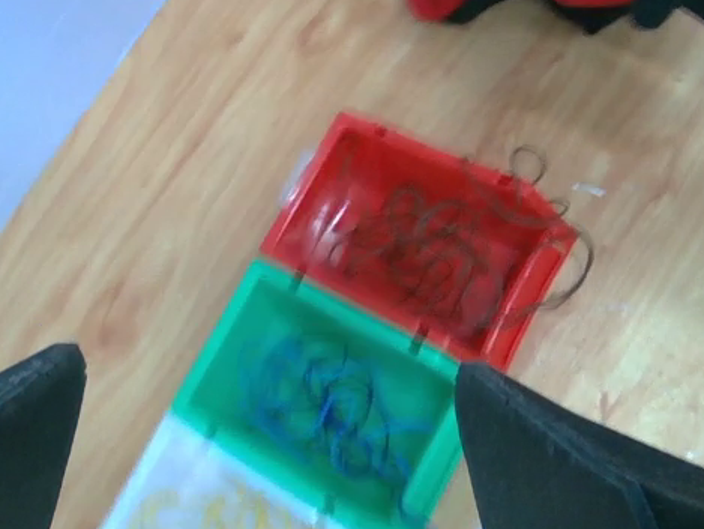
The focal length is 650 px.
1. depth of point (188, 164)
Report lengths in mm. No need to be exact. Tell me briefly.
Looking through the camera, point (188, 164) is about 554 mm away.
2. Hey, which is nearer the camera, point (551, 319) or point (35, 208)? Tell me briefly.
Looking at point (551, 319) and point (35, 208), the camera sits closer to point (551, 319).
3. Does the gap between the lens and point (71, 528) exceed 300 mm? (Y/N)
Y
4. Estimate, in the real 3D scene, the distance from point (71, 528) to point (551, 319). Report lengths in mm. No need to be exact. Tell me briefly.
As the crow flies, point (71, 528) to point (551, 319) is 404 mm.
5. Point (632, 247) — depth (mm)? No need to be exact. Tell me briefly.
The range from the camera to point (632, 247) is 488 mm.
